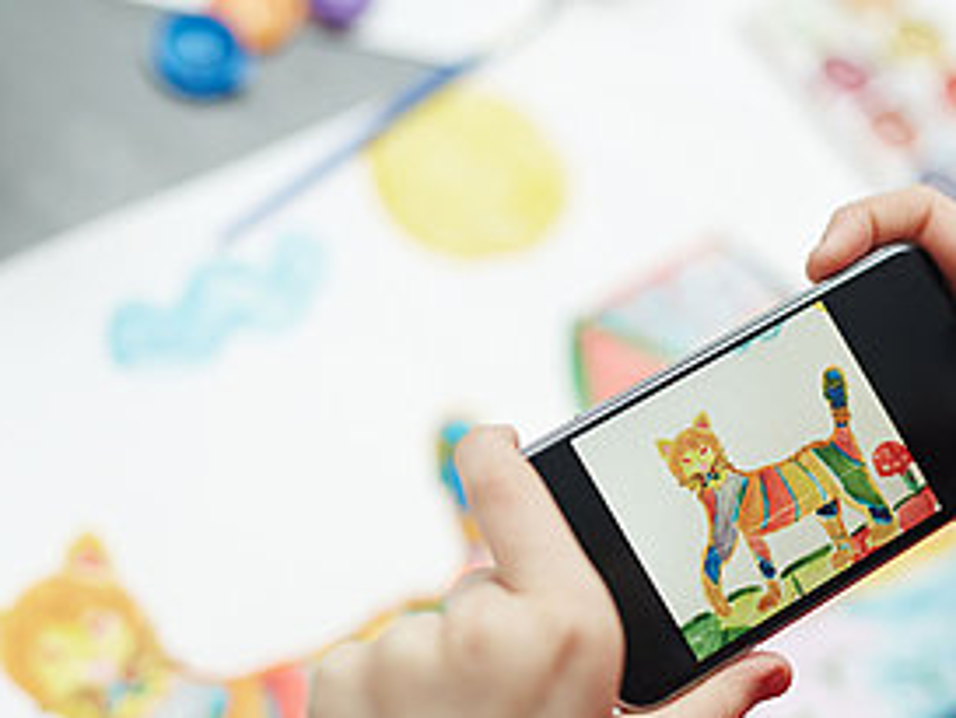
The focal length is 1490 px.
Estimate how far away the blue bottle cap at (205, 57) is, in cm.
52.6
